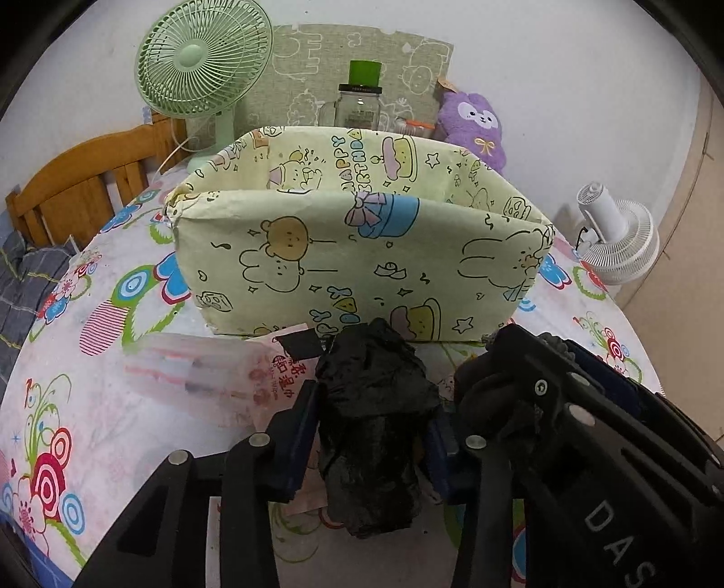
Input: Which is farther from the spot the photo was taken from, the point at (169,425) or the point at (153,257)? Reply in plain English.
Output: That would be the point at (153,257).
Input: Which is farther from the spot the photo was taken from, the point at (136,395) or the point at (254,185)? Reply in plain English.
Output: That would be the point at (254,185).
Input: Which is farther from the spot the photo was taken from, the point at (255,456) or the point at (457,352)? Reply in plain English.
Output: That would be the point at (457,352).
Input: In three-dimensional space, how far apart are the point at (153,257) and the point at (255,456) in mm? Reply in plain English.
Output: It's about 249 mm.
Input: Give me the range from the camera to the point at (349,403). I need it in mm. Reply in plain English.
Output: The point at (349,403) sits about 98 mm away.
